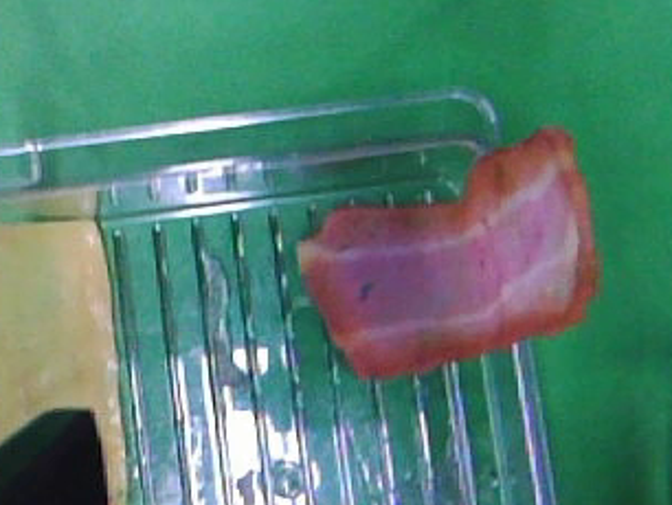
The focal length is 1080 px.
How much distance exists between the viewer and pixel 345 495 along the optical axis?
306 millimetres

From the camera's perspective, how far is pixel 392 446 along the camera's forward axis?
1.002ft

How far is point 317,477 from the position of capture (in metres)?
0.306

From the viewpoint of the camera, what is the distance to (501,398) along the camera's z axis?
304 mm

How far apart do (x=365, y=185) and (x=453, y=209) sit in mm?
26

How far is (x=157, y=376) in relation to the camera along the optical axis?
30.9cm

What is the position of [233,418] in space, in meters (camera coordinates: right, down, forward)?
(-0.028, 0.046, 0.308)

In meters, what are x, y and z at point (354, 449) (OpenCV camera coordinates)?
(0.005, 0.055, 0.306)

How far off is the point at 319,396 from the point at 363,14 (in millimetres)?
110

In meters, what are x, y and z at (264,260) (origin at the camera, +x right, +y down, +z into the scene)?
(-0.020, 0.002, 0.309)

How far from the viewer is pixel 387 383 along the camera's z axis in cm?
30.6

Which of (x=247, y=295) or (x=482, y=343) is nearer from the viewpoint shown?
(x=482, y=343)

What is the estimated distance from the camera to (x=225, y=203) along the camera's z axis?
1.016 feet

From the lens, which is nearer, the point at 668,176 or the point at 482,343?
the point at 482,343

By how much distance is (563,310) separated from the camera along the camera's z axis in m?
0.221

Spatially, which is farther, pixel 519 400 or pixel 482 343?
pixel 519 400

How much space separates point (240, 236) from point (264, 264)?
11 mm

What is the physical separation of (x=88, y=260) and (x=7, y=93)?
53 mm

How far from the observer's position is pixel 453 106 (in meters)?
0.309

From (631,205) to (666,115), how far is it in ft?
0.093
